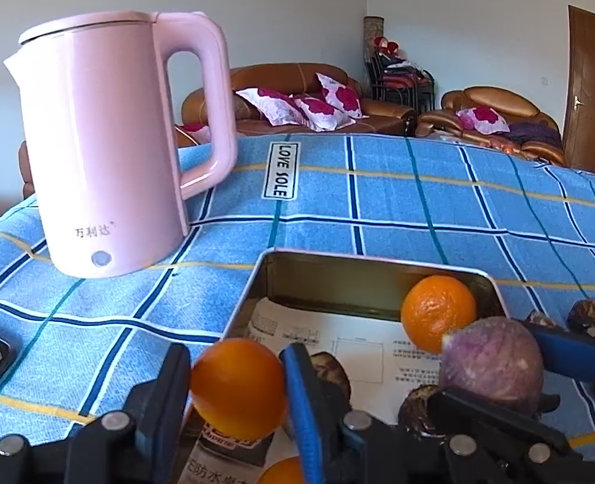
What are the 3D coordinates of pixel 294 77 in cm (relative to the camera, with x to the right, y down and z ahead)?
(1.3, -138.1, 277.2)

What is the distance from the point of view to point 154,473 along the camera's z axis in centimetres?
6.0

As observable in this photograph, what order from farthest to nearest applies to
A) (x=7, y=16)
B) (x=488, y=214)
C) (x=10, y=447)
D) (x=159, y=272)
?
(x=7, y=16) → (x=488, y=214) → (x=159, y=272) → (x=10, y=447)

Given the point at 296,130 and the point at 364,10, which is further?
the point at 364,10

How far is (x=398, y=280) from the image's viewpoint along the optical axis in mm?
216

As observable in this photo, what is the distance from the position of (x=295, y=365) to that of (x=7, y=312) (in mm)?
242

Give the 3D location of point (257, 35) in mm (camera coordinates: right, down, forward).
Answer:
(-271, -1775, 2665)

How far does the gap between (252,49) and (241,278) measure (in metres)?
2.938

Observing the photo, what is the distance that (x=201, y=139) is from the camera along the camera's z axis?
127.0 centimetres

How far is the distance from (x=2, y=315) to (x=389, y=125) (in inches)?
121.73

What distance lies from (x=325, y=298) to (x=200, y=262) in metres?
0.109

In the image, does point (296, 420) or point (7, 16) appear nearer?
point (296, 420)

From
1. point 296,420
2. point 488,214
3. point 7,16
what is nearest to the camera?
point 296,420

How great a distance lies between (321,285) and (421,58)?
443.8cm

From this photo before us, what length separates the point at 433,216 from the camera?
13.67 inches

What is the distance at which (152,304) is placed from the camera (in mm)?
231

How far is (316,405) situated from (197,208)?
1.022ft

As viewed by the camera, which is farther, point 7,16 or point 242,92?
point 242,92

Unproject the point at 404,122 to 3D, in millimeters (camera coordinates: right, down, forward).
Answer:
(1058, -1133, 3176)

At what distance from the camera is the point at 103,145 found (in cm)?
22.8

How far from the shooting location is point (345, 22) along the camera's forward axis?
11.615 feet

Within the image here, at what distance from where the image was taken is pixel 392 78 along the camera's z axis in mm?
3549

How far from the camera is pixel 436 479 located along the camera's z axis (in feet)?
0.212
